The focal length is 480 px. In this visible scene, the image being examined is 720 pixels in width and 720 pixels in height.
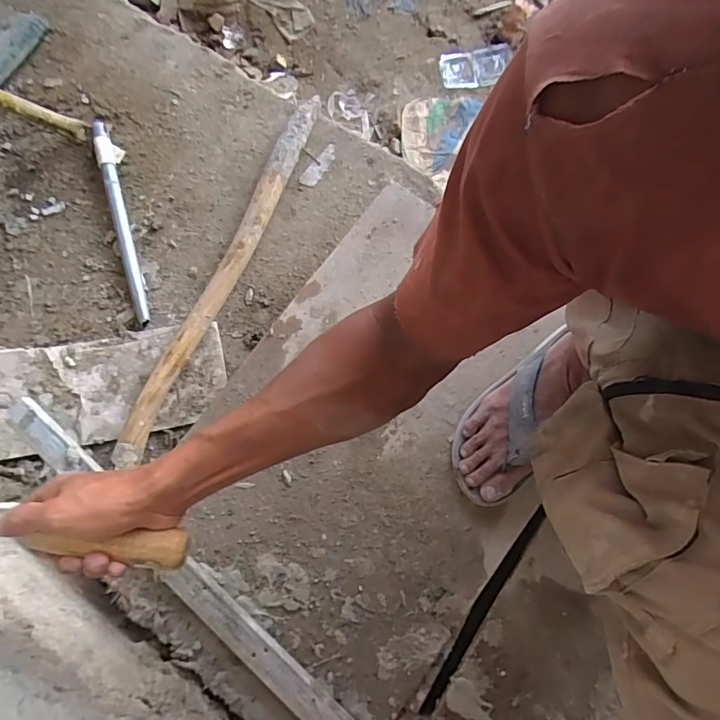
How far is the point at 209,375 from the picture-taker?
70.3cm

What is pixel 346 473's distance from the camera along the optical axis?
2.016 feet

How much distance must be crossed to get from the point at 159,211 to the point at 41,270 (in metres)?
0.20

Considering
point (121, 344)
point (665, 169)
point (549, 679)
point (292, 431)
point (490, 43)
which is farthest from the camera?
point (490, 43)

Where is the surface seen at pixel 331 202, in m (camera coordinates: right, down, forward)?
(-0.045, -0.251, 0.763)

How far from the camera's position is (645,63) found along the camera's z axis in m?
0.16

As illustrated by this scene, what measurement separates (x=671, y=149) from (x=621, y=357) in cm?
18.9

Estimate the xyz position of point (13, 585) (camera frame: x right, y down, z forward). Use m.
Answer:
(-0.386, 0.251, 0.535)

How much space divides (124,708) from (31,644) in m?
0.11

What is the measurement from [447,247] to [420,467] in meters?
0.38

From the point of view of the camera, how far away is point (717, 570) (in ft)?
0.70

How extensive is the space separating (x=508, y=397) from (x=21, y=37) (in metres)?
0.96

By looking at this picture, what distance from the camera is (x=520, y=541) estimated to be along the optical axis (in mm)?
594

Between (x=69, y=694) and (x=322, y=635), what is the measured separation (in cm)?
26.1

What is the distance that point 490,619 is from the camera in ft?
1.90

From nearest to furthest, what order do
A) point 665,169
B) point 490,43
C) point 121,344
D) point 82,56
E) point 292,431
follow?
point 665,169
point 292,431
point 121,344
point 82,56
point 490,43

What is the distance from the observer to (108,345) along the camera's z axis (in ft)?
2.33

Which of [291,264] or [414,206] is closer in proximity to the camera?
[414,206]

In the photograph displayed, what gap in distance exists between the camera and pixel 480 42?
105.9 centimetres

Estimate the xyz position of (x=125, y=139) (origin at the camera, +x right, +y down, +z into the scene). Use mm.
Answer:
(-379, -357, 776)

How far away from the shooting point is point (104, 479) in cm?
38.7

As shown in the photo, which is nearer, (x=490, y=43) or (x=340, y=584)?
(x=340, y=584)
